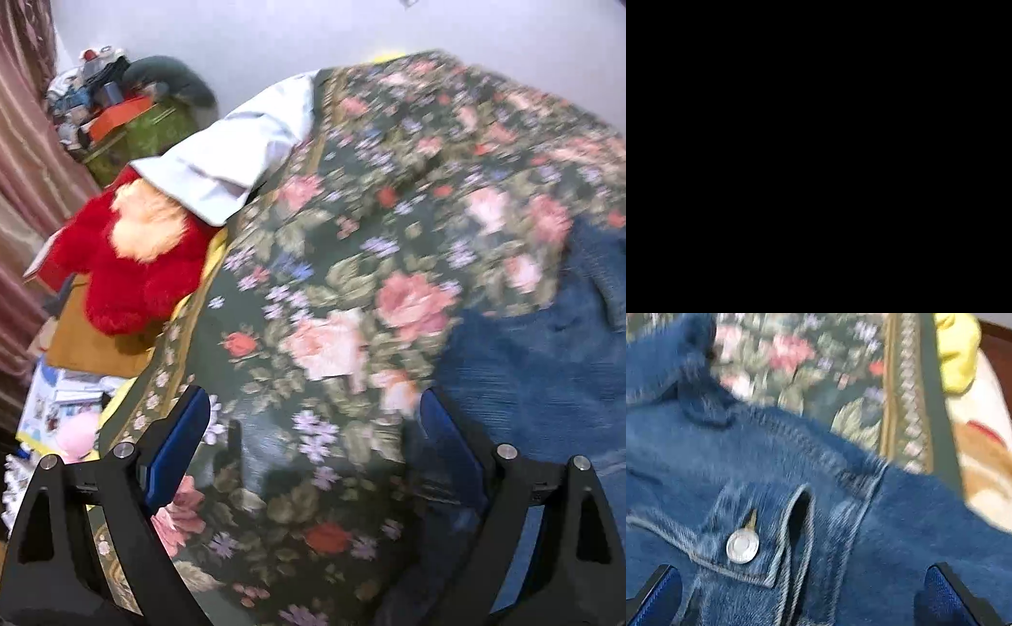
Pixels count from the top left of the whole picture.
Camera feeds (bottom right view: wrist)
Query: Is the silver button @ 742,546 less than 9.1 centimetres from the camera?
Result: nope
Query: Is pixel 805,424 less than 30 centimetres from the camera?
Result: yep
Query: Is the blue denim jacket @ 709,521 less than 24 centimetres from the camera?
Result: yep
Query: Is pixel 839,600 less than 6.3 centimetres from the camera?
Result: nope
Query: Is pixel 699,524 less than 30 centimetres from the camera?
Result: yep
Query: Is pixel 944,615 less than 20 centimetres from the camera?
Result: yep
